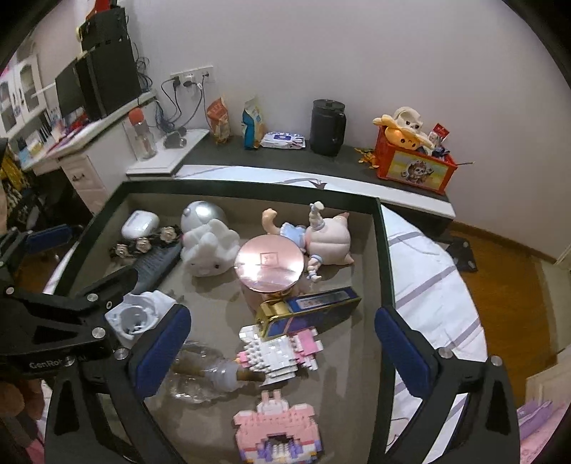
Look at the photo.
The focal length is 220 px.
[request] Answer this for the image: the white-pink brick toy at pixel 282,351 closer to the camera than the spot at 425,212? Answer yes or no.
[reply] Yes.
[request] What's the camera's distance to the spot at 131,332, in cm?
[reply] 11.7
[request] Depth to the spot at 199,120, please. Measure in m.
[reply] 0.953
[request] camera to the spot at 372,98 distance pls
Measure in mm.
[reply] 725
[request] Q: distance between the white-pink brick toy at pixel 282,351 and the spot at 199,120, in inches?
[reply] 46.0
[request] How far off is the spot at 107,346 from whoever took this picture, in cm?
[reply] 6.8
